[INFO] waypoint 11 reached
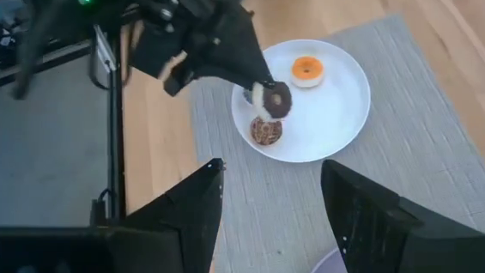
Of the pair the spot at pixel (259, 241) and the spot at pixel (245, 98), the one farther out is the spot at pixel (245, 98).
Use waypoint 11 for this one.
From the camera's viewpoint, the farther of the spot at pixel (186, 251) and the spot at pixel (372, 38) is the spot at pixel (372, 38).
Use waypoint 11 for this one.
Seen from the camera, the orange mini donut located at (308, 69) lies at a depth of 16.2 inches.
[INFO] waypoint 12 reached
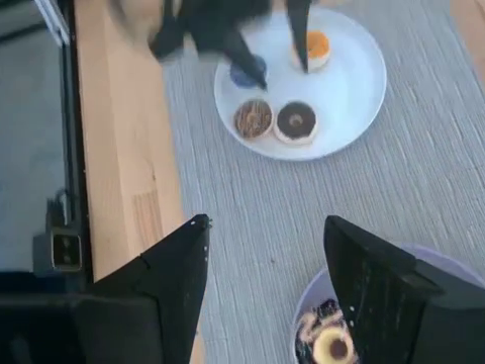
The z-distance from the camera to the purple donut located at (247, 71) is 12.6 inches.
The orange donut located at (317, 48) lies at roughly 15.3 inches from the camera.
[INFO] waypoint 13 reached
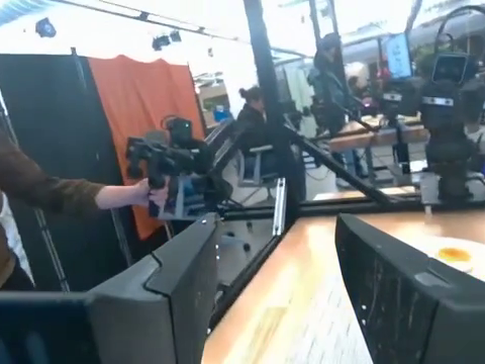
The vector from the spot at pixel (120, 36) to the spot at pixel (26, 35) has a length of 33.4 inches.
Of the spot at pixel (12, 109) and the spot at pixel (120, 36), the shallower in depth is the spot at pixel (12, 109).
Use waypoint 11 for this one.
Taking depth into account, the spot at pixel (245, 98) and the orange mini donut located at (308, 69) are 4.0 inches apart.
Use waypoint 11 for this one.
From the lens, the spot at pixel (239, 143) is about 16.6 inches away.
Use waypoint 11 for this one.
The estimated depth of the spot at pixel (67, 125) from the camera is 62.7 inches.
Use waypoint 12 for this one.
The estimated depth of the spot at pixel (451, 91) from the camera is 14.7 inches.
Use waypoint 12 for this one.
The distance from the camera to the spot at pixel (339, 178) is 14.5 inches.
